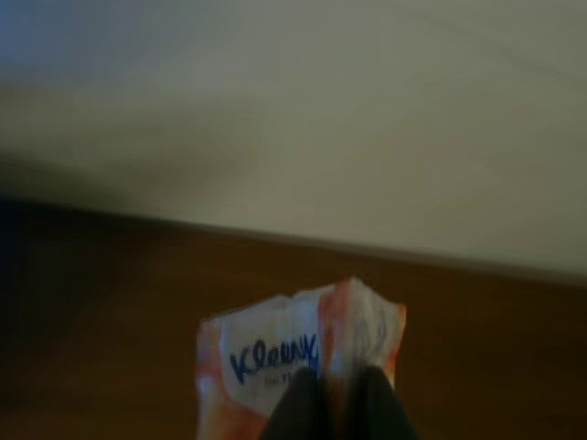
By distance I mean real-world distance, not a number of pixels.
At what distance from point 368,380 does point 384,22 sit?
0.382 feet

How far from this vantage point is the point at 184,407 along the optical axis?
24.4 cm

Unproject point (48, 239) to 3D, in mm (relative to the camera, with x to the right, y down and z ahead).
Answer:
(-144, 12, 275)

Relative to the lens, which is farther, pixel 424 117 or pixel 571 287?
pixel 571 287

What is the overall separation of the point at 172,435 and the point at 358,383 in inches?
7.54

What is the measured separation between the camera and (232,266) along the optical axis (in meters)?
0.284

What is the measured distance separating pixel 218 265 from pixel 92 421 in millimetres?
106

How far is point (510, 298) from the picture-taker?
11.93 inches

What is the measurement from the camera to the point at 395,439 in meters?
0.062

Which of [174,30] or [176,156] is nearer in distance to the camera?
[174,30]

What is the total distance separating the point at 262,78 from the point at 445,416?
0.220 metres

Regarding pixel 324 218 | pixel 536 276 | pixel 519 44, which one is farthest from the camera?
pixel 536 276

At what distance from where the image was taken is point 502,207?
0.232 m

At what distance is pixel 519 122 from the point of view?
0.177 meters

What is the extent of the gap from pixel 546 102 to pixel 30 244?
0.279 meters

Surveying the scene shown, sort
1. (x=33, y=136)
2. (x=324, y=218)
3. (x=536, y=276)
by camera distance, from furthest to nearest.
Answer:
(x=536, y=276), (x=324, y=218), (x=33, y=136)

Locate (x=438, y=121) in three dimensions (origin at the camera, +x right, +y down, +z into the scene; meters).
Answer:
(0.061, -0.041, 0.183)

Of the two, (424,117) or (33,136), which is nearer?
(424,117)

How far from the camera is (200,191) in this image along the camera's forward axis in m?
0.259

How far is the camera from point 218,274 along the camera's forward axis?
280mm

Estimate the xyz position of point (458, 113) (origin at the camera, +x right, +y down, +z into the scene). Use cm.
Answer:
(6.8, -4.4, 17.7)

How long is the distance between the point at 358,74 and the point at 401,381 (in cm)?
18.8

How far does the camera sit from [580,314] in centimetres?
30.5
